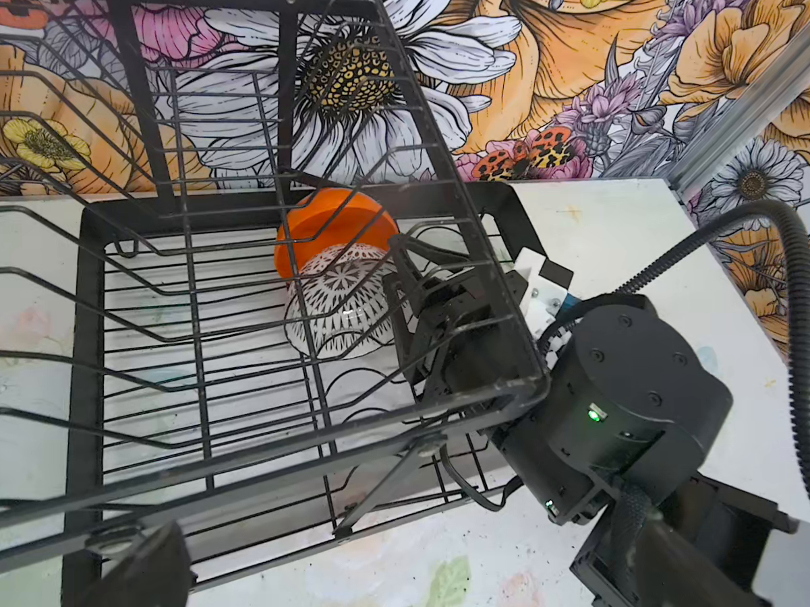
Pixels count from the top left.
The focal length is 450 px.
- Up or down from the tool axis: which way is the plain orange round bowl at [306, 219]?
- down
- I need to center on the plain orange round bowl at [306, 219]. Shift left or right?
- left
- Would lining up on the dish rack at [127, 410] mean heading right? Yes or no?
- no
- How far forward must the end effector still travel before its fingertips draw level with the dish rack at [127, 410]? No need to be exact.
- 0.23 m
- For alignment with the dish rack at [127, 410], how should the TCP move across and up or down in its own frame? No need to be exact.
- left: 0.23 m / down: 0.15 m
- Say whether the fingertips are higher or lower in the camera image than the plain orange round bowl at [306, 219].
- lower
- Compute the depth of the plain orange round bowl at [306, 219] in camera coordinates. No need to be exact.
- 0.37 m
